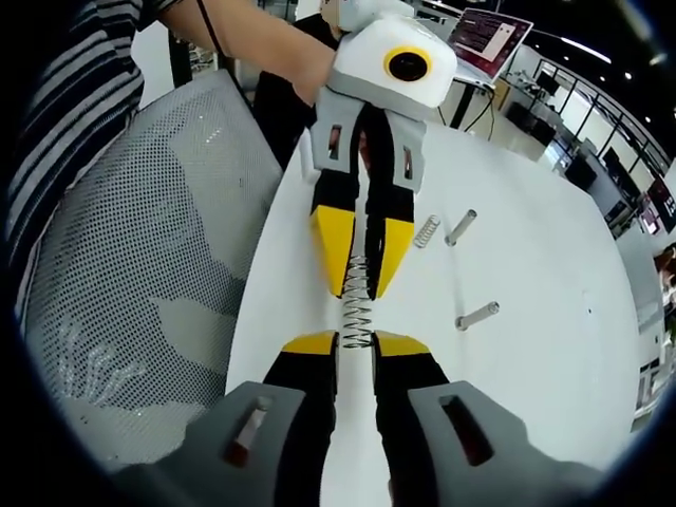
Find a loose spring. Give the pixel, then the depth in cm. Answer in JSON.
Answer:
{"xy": [425, 231], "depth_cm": 28.3}

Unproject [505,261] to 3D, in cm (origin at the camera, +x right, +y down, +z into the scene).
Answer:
(24.1, 2.5, 28.0)

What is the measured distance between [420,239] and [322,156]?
0.19 metres

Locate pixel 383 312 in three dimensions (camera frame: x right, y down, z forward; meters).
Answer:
(0.036, 0.067, 0.213)

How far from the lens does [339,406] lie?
154 millimetres

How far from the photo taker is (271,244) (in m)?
0.24

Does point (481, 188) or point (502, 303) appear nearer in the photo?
point (502, 303)

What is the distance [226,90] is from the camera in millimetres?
185

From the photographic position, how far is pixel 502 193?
0.39 meters

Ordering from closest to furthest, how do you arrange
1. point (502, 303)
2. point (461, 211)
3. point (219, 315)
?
1. point (219, 315)
2. point (502, 303)
3. point (461, 211)

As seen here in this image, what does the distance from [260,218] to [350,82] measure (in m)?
0.21

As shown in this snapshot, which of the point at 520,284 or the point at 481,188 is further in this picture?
the point at 481,188

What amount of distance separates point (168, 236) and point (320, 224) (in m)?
0.15

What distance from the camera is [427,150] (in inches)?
16.66

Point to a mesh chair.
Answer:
(138, 275)

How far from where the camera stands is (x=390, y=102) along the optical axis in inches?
4.95

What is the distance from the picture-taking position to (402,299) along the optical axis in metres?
0.23

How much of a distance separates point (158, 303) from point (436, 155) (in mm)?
510

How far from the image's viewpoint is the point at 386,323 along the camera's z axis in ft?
0.68
